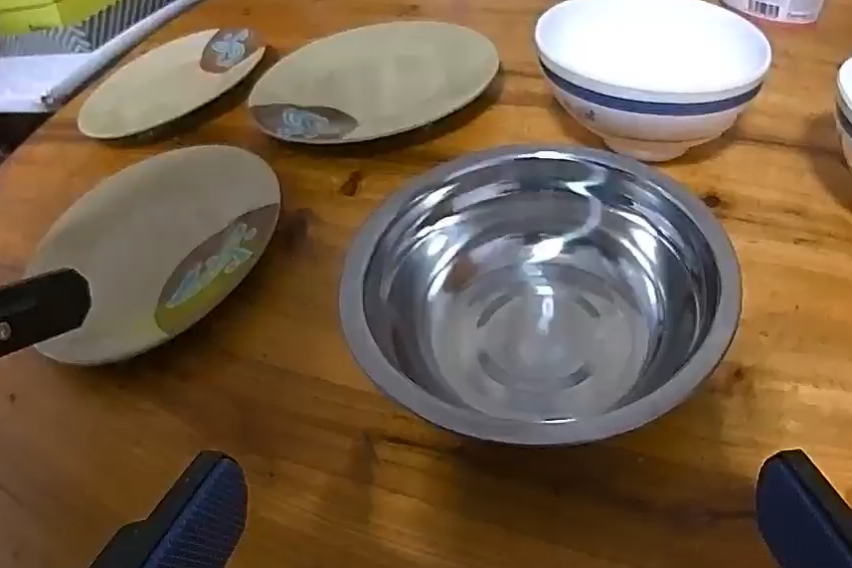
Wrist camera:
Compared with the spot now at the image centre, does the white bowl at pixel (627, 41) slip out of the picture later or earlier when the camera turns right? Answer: later
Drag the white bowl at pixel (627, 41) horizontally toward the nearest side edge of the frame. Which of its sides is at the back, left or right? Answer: left
